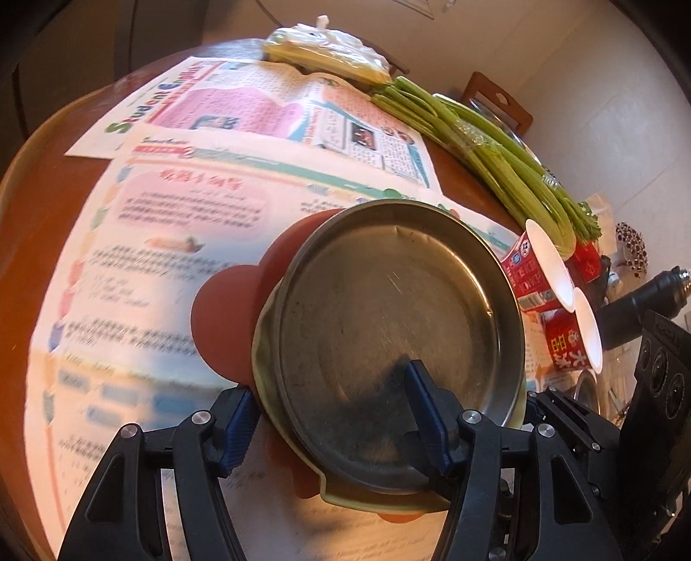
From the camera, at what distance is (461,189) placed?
0.293 metres

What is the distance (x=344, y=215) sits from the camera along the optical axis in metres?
0.121

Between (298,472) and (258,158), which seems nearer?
(298,472)

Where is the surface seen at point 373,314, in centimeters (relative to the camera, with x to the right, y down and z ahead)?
(1.5, 0.9, 12.4)

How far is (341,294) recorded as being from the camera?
0.395ft

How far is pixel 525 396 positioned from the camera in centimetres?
12.2

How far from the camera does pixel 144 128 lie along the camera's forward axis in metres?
0.151

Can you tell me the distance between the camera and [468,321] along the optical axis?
0.141 metres

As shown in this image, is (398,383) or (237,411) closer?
(237,411)

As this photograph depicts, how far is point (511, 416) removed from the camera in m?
0.114

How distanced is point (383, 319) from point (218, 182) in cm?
14.1

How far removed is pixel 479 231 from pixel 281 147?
0.218 m

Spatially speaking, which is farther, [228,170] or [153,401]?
[228,170]

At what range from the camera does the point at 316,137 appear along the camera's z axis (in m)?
0.216

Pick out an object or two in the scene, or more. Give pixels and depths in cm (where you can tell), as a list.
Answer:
- round brown wooden tabletop (39, 207)
- round steel plate (388, 324): 12.5 cm
- pale yellow dish (263, 388): 9.3 cm
- knotted clear plastic bag (328, 47)

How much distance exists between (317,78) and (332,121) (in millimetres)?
124

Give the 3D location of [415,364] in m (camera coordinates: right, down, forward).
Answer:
(0.032, 0.030, 0.110)

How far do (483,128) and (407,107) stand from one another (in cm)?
18.6
